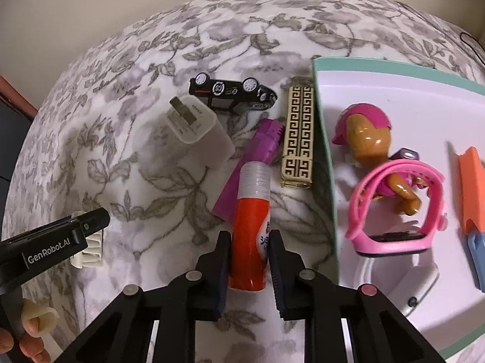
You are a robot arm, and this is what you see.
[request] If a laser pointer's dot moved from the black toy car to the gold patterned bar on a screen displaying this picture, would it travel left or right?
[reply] Right
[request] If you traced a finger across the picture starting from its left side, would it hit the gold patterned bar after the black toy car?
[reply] Yes
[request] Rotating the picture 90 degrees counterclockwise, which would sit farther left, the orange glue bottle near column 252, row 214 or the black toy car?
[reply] The black toy car
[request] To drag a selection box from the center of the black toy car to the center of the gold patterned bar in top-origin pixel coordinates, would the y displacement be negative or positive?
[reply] Positive
